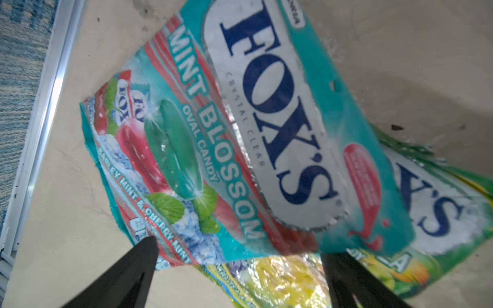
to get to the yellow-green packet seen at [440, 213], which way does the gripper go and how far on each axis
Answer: Right: 9.8 centimeters, then up: 2.5 centimeters, then back: 0.2 centimeters.
